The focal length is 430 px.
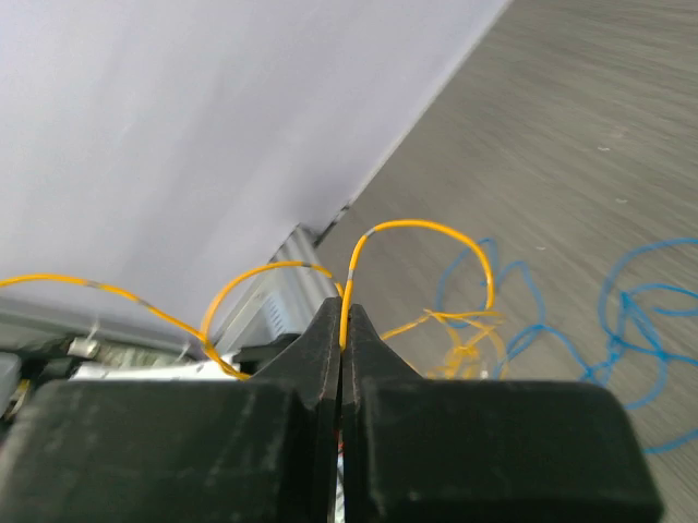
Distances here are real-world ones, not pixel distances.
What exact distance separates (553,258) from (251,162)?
0.412 m

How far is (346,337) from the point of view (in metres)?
0.109

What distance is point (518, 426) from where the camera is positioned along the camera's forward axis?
0.033 meters

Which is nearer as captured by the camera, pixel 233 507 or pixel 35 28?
pixel 233 507

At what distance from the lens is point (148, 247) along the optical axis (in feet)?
2.047

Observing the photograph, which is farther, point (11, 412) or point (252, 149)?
point (252, 149)

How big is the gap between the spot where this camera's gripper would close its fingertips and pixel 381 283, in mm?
368

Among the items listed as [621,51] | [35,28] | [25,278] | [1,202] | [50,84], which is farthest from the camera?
[25,278]

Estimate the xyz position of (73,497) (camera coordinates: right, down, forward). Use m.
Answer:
(-0.019, 0.016, 0.029)

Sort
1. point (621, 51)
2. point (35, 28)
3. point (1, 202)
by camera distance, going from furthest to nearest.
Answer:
point (1, 202) > point (35, 28) > point (621, 51)

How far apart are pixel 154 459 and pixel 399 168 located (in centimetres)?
55.3

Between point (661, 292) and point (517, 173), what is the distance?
0.174 meters

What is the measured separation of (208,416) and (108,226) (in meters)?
0.640

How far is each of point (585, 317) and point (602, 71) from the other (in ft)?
0.775

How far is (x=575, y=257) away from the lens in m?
0.359

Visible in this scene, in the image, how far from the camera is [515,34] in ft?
1.612

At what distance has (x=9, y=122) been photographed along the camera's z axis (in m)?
0.468

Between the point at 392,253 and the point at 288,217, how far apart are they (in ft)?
0.734

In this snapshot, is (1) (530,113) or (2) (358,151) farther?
(2) (358,151)

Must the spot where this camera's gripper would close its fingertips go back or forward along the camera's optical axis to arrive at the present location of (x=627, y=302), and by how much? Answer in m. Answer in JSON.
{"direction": "forward", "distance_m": 0.170}

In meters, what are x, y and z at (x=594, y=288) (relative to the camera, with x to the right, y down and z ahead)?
(0.196, 0.022, 0.340)

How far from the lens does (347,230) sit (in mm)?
598

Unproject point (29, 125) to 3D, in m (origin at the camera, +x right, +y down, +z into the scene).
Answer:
(-0.362, -0.153, 0.477)

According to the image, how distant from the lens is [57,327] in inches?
24.18

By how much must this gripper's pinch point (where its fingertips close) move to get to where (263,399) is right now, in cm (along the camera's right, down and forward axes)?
(-0.4, -0.7, -11.5)

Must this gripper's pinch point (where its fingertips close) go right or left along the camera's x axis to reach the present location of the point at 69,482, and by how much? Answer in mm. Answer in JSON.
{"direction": "left", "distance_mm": 17}

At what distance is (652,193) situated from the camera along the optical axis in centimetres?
33.2
